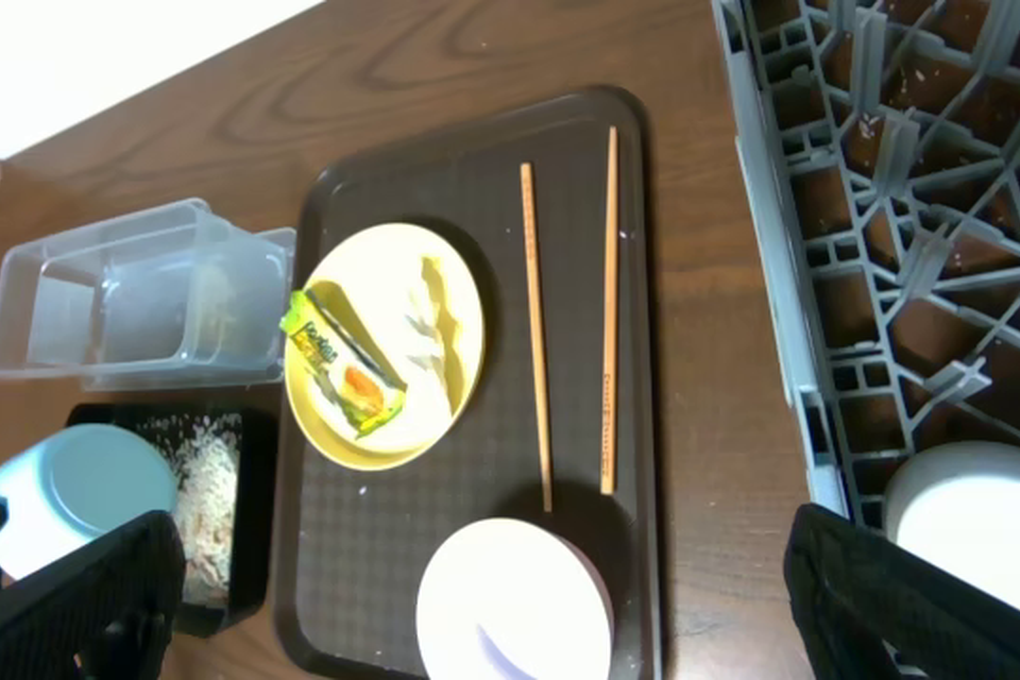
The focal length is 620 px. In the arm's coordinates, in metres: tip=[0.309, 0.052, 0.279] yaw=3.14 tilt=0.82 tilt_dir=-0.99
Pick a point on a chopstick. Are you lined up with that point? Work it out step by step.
Chopstick: pixel (526, 167)
Going straight down, the gripper lands at: (738, 504)
Gap right in the picture: about -0.120 m
Gap up in the picture: about 0.230 m
Picture right, in the arm's axes = (cos(yaw), sin(yaw)) = (cos(3.14), sin(3.14)) = (-1.000, 0.002)
Picture up, in the arm's axes = (-sin(yaw), cos(yaw)) = (-0.002, -1.000)
Move = gap right * picture right + gap up * picture up = -0.120 * (-1.000, 0.002) + 0.230 * (-0.002, -1.000) = (0.120, -0.230) m
New position = tip + move = (0.309, 0.052) + (0.120, -0.230) = (0.429, -0.178) m
Length of the move = sqrt(0.120^2 + (-0.230)^2) = 0.259 m
Lined up (within 0.02 m)? 0.259 >= 0.02, so no
